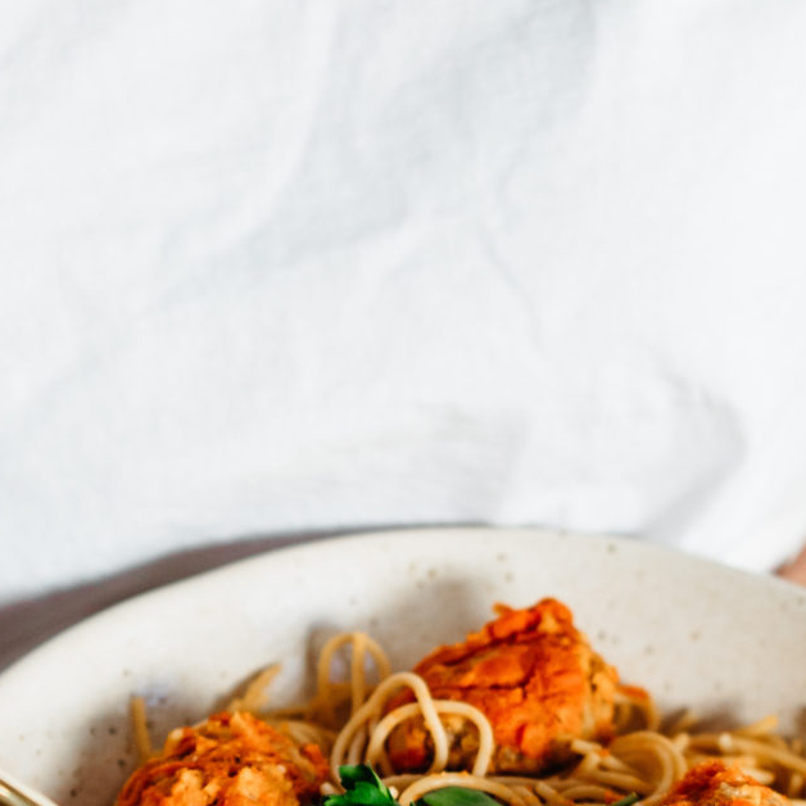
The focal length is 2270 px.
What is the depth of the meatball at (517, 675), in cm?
68.4
